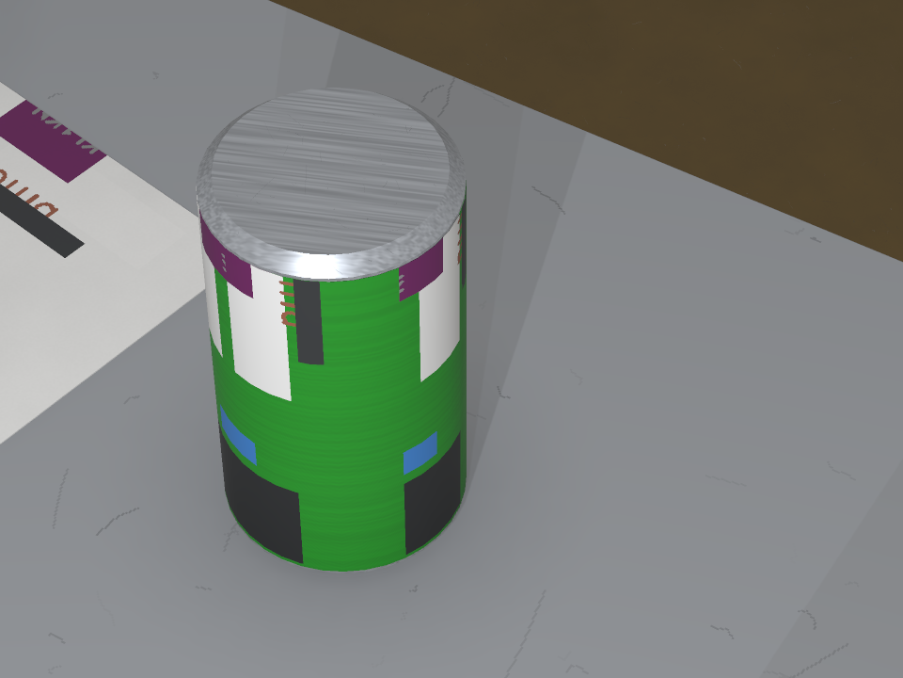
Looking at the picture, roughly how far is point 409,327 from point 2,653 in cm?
14.6

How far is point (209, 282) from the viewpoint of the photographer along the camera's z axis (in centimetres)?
72.3

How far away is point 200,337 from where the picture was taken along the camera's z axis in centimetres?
83.9

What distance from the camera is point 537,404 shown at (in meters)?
0.821

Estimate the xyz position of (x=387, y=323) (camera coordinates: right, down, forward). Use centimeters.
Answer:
(-1.6, -0.4, 70.8)

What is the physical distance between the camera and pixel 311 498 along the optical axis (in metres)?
0.754

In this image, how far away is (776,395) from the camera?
0.823m

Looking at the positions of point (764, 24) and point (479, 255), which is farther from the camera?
point (764, 24)

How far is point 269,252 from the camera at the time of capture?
69.4 cm

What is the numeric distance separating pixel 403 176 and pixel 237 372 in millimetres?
68

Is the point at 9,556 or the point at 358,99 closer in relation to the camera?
the point at 358,99

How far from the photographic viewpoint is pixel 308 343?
0.709m

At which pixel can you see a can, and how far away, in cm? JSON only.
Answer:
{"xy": [338, 325], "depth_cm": 70.4}

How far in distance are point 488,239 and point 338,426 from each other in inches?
5.82

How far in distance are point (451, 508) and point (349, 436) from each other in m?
0.058

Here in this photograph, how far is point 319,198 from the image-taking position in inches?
27.72

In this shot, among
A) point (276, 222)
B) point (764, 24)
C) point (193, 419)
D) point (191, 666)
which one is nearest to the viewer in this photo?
point (276, 222)

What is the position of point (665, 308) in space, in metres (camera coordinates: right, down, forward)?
(0.062, -0.009, 0.846)
